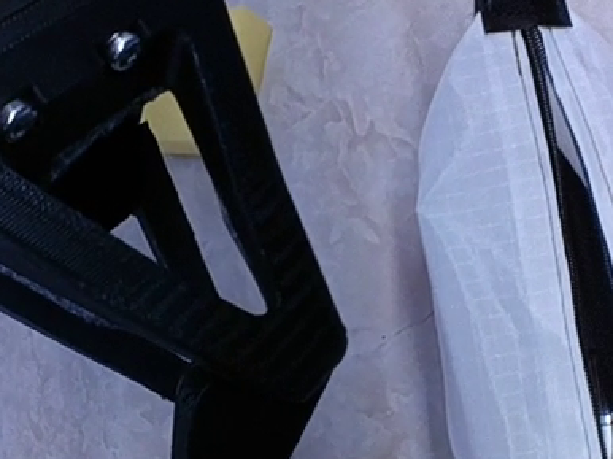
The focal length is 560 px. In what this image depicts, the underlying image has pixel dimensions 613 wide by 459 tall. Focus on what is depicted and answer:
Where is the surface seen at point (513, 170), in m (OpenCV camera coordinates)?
(0.060, -0.017, 0.154)

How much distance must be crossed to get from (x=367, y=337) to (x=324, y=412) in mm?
43

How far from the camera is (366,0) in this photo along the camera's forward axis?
0.294 m

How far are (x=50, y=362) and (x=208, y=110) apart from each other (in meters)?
0.364

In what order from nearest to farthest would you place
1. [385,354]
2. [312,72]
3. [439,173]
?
1. [439,173]
2. [385,354]
3. [312,72]

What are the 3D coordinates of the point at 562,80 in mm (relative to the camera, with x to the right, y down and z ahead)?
(72, -42, 143)

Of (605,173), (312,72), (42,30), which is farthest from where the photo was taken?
(312,72)

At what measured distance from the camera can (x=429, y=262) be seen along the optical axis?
16.6 cm

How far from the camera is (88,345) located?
0.398ft

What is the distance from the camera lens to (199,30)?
88mm

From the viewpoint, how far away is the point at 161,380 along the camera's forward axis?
122 millimetres

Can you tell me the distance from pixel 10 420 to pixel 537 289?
42.5 centimetres

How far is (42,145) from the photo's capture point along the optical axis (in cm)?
7.9

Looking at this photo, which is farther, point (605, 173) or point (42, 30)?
point (605, 173)

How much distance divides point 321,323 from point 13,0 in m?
0.073

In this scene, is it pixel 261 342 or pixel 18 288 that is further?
pixel 18 288

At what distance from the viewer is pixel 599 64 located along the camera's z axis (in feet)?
0.465

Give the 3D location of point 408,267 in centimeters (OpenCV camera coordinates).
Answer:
(4.7, 1.7, 25.6)

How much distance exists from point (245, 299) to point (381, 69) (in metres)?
0.142

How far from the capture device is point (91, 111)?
83mm

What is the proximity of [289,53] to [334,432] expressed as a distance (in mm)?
209

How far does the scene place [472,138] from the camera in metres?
0.155

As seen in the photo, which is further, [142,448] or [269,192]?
[142,448]
